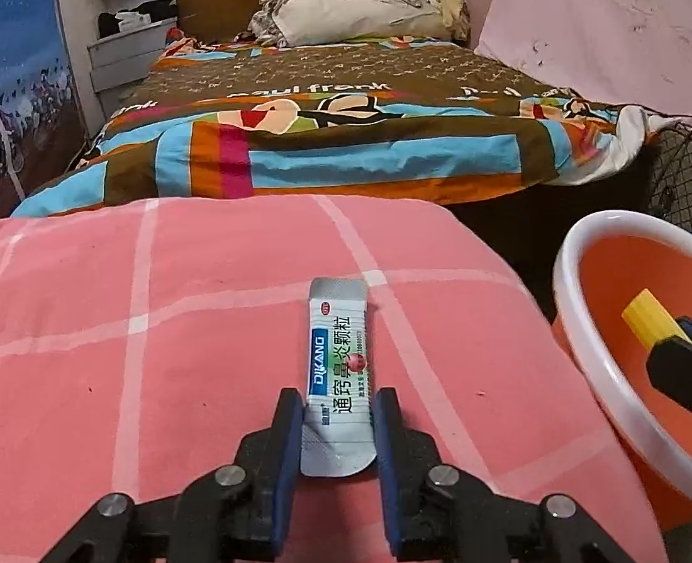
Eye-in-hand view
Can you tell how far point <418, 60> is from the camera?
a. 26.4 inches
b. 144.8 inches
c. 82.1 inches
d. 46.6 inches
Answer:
d
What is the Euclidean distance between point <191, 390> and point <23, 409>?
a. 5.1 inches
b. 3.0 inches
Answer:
b
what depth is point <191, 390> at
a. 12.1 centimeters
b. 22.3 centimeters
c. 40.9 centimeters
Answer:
a
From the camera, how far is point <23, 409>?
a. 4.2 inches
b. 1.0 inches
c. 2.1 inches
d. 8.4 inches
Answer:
a
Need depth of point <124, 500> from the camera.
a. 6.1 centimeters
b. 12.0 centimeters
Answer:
a
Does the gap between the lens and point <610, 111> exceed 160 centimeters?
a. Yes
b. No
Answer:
b
